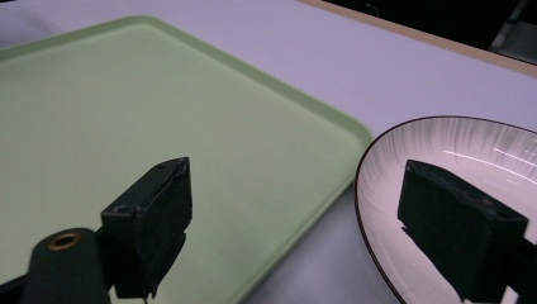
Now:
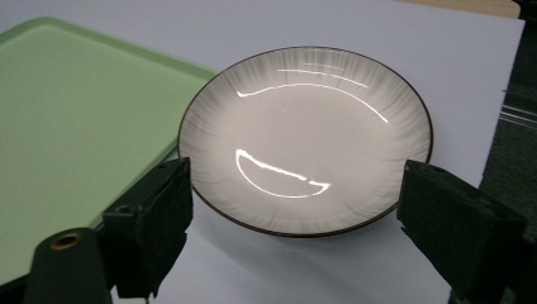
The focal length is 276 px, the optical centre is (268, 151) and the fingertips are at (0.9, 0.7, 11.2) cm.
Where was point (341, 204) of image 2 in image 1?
out of view
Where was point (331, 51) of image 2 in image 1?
[525, 131]
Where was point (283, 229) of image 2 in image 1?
out of view
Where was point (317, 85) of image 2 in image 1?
[497, 168]
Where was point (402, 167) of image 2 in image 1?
out of view
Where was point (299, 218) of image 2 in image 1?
out of view
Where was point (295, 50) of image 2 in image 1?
[477, 121]
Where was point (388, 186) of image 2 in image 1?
out of view
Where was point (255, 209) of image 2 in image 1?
out of view
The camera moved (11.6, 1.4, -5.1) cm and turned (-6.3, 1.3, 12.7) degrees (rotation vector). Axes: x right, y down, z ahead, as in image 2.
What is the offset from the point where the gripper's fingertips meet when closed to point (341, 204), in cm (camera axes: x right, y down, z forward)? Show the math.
Match in image 1: out of view, so can't triangulate
Depth: about 18.8 cm
Right of the camera = (x - centre x) * depth / focal length = (341 - 268) * 18.8 / 276 = 5.0 cm
Down from the camera = (y - centre y) * depth / focal length = (204 - 151) * 18.8 / 276 = 3.6 cm
Offset = (right, down, depth) - fingertips = (5.0, 3.6, 18.8) - (0.9, 0.7, 11.2) = (4.1, 2.9, 7.6) cm
Between the fingers? no
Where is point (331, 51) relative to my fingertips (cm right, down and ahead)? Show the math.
Match in image 1: (525, 131)
Lens distortion: small
With the camera's turn undone = (525, 131) rotated by (6.3, -1.3, -12.7) degrees = (506, 45)
Shift in x = 506 - 331 = 175 px
Pixels from centre = 506 - 268 = 238 px
Depth = (focal length * move right - pixels from centre * move ahead) / shift = (276 * 11.6 - 238 * (-5.1)) / 175 = (3201.6 - (-1213.8)) / 175 = 4415.4 / 175 = 25.2 cm
Right of the camera = (x - centre x) * depth / focal length = (331 - 268) * 25.2 / 276 = 5.8 cm
Down from the camera = (y - centre y) * depth / focal length = (51 - 151) * 25.2 / 276 = -9.1 cm
Offset = (right, down, depth) - fingertips = (5.8, -9.1, 25.2) - (0.9, 0.7, 11.2) = (4.9, -9.8, 14.0) cm
Between the fingers? no
